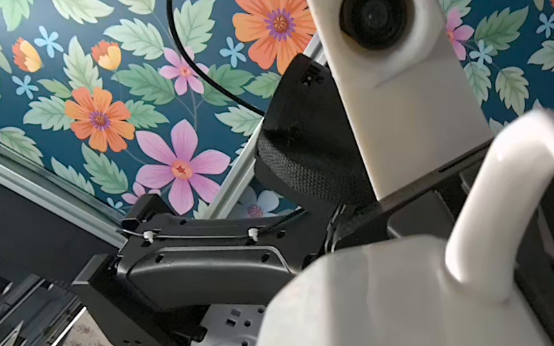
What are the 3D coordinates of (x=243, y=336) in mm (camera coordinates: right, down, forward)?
(-28, 140, 443)

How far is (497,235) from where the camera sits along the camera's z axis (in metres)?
0.09

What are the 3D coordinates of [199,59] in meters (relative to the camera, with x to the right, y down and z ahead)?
(-0.091, -0.139, 0.726)

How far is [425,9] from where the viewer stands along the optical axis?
13.7cm

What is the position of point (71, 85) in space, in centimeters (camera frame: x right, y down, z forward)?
(-26.0, -10.4, 79.0)

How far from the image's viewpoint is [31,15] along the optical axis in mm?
765

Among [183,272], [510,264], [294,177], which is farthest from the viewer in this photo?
[183,272]

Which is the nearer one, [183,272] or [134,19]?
[183,272]

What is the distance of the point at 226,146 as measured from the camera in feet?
2.51

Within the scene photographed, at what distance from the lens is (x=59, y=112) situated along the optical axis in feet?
2.66

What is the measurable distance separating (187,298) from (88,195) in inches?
19.84

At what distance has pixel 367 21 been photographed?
0.466 feet

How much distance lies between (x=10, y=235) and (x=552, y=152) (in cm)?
102.7

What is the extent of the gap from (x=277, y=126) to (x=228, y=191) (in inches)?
21.02

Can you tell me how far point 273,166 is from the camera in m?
0.26

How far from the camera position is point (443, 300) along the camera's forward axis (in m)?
0.09

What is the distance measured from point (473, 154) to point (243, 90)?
1.898 feet

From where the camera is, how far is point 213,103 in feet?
2.44

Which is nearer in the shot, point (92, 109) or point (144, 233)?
point (144, 233)

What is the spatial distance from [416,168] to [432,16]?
0.05 metres

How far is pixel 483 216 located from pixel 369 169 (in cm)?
8.2

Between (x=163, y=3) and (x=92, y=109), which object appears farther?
(x=92, y=109)

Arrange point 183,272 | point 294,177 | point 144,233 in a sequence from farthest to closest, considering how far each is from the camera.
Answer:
point 144,233
point 183,272
point 294,177
